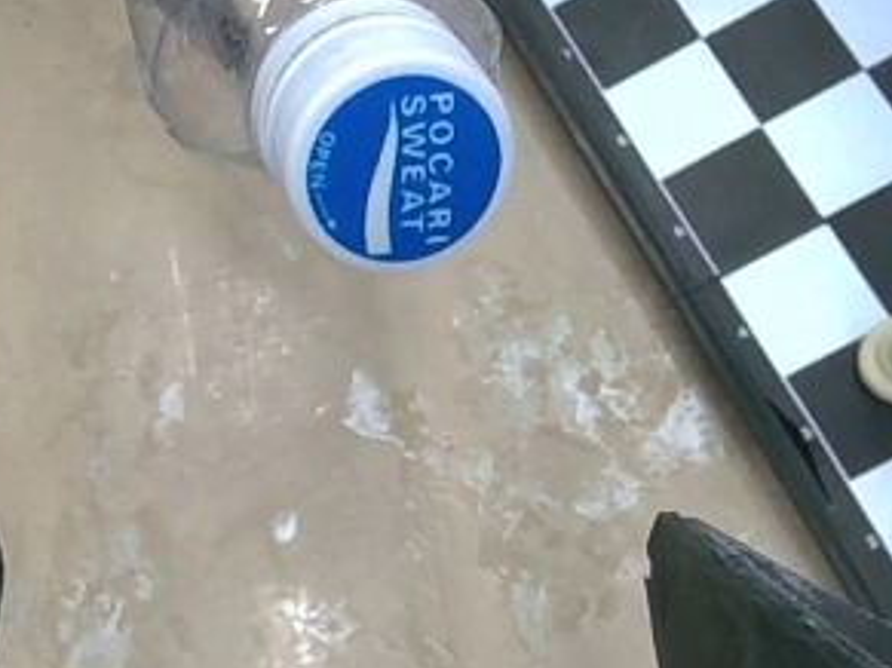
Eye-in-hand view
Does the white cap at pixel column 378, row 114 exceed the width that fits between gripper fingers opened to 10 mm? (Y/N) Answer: Y
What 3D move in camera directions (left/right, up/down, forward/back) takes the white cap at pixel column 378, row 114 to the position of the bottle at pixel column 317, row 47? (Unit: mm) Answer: 7 mm to the left, then 10 mm up, then 7 mm forward
